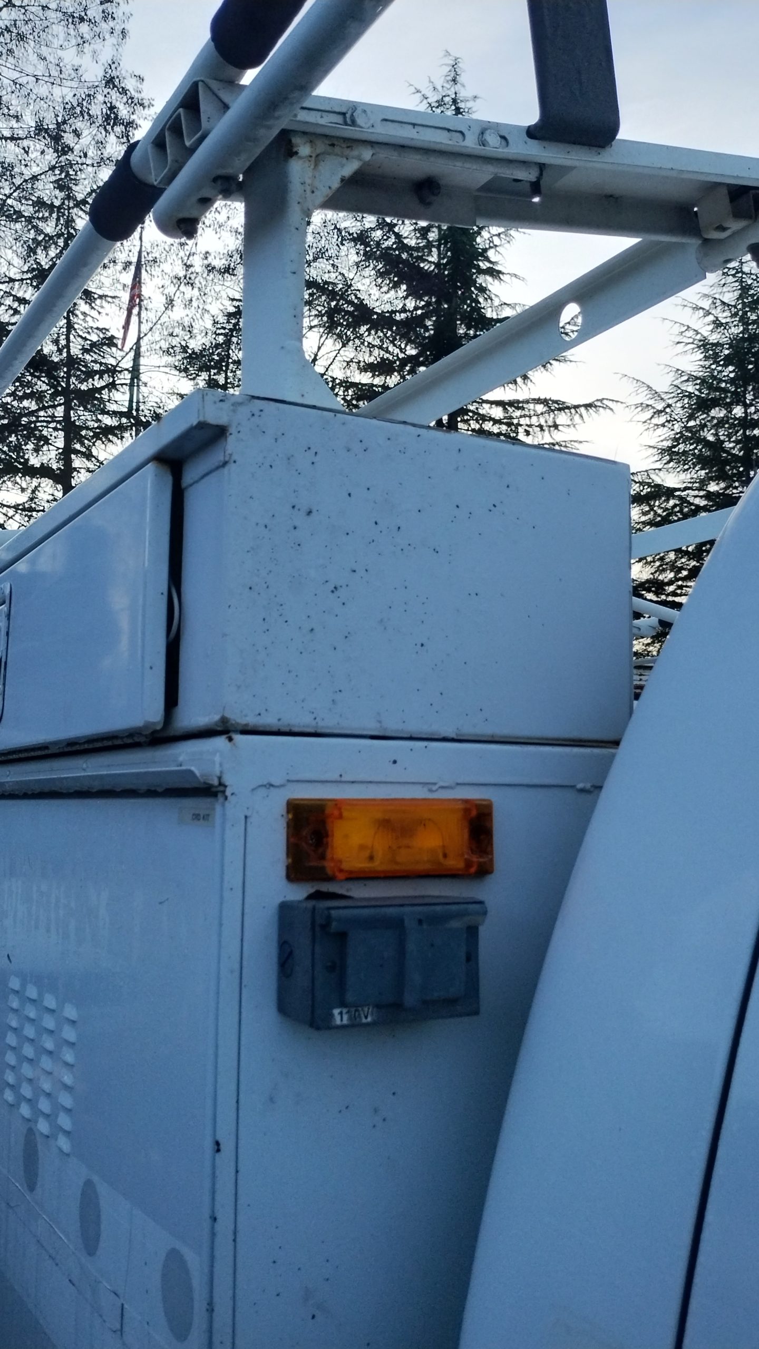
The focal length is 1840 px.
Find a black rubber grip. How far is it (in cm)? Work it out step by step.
Pixel: (122, 201)
Edges: (109, 239), (138, 142)
Size in the image = sqrt((138 - 109)**2 + (239 - 142)**2) = 101 px
True size ~ 8.8 cm
Distance = focal length * true size / size in the image = 1840 * 8.8 / 101 = 160.3 cm
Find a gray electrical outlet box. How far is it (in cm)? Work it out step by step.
Pixel: (377, 961)
Edges: (280, 966), (477, 955)
Size in the image = sqrt((477 - 280)**2 + (966 - 955)**2) = 197 px
True size ~ 12.5 cm
Distance = focal length * true size / size in the image = 1840 * 12.5 / 197 = 116.8 cm
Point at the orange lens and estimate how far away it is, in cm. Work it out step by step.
Pixel: (388, 838)
Edges: (288, 841), (490, 835)
Size in the image = sqrt((490 - 288)**2 + (841 - 835)**2) = 202 px
True size ~ 13.2 cm
Distance = focal length * true size / size in the image = 1840 * 13.2 / 202 = 120.2 cm
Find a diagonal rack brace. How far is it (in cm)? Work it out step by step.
Pixel: (543, 332)
Edges: (362, 416), (694, 251)
Size in the image = sqrt((694 - 362)**2 + (416 - 251)**2) = 371 px
True size ~ 35.1 cm
Distance = focal length * true size / size in the image = 1840 * 35.1 / 371 = 174.1 cm
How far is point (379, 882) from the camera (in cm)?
120.7
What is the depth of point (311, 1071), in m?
1.174
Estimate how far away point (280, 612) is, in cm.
120.4
